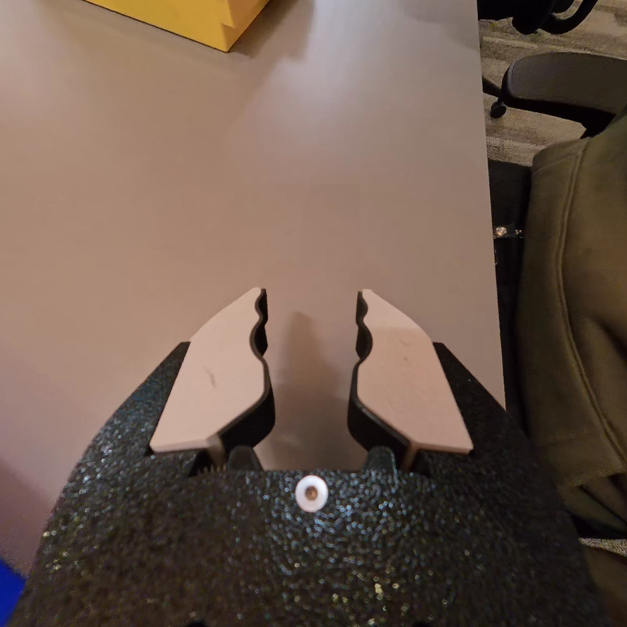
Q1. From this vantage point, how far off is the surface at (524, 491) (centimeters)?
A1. 5.3

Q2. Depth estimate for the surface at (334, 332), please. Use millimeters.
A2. 198

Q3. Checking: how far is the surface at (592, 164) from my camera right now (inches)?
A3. 8.9

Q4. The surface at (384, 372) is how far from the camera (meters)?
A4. 0.080

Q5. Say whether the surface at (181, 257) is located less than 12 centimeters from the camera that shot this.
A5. No.

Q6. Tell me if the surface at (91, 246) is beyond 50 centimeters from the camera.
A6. No.

